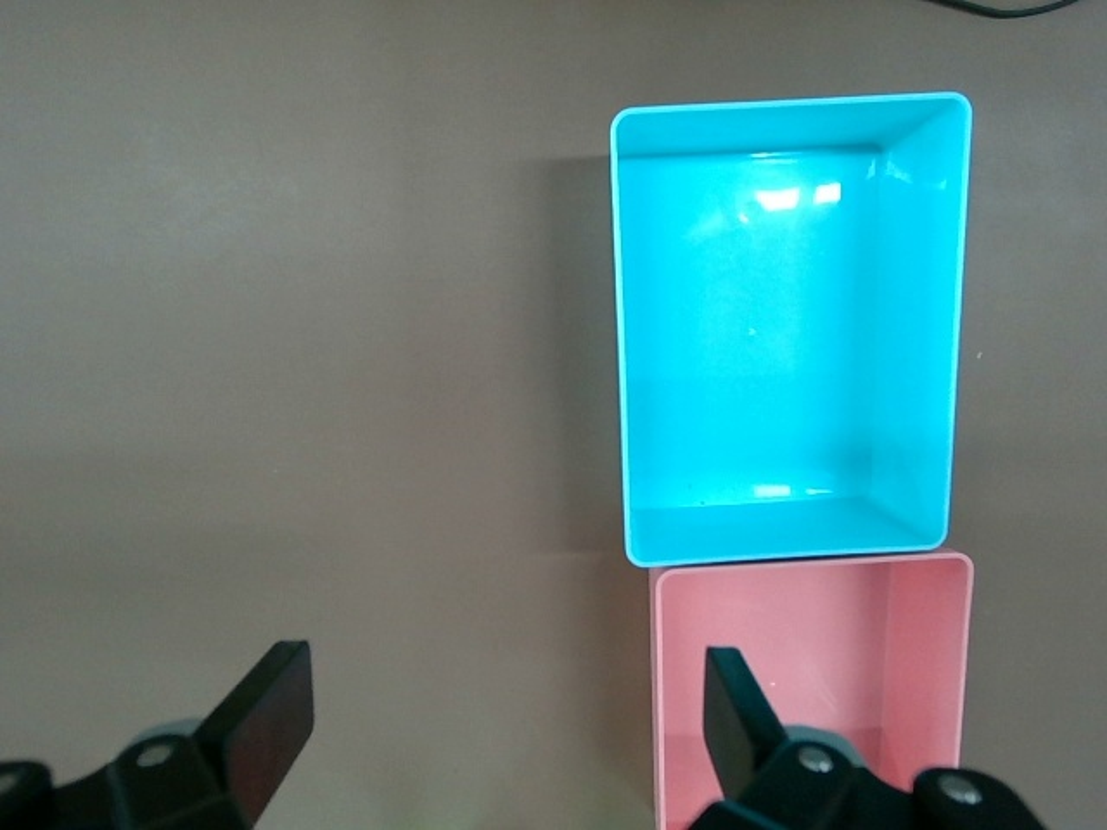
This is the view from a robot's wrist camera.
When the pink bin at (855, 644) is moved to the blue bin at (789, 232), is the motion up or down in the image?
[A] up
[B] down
[A] up
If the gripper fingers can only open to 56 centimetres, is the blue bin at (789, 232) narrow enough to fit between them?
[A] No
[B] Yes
[B] Yes
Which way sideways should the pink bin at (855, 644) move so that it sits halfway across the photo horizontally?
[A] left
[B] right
[A] left
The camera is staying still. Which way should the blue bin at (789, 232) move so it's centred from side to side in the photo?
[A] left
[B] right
[A] left
